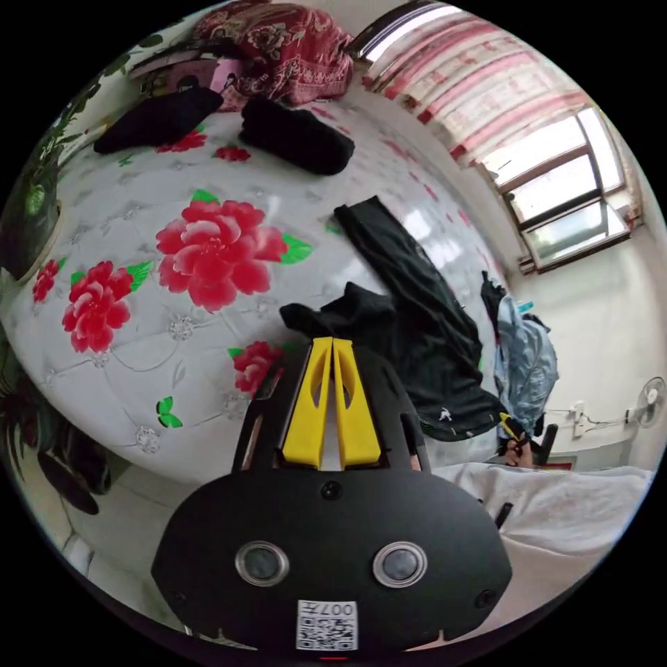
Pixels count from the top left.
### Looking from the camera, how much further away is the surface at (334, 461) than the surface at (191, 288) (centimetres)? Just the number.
5.0

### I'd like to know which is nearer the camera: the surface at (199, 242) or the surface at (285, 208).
surface at (199, 242)

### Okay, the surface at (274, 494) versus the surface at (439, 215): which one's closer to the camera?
surface at (274, 494)

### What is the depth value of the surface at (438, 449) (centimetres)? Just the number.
37.2

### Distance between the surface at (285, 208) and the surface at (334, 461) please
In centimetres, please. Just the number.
42.0

